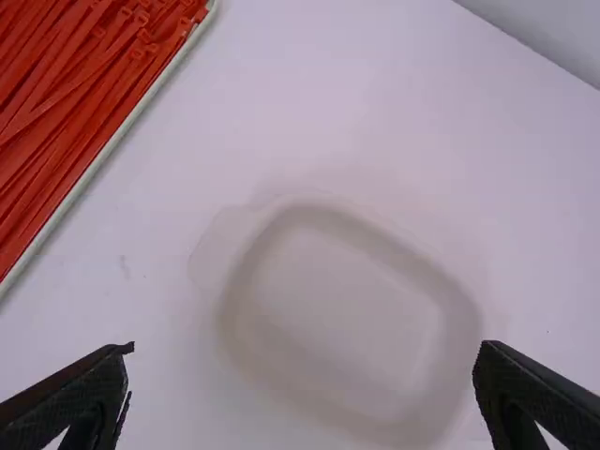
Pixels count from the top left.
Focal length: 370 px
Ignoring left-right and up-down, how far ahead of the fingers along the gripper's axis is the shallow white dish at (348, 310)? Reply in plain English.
Counting only the direction the gripper points, the shallow white dish at (348, 310) is ahead of the jaw tips by 161 millimetres.

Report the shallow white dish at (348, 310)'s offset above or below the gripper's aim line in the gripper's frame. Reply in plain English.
In gripper coordinates, the vertical correction needed to align with the shallow white dish at (348, 310) is 110 millimetres down.

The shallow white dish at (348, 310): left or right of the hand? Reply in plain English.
Horizontally, the shallow white dish at (348, 310) is offset from the gripper to the right.

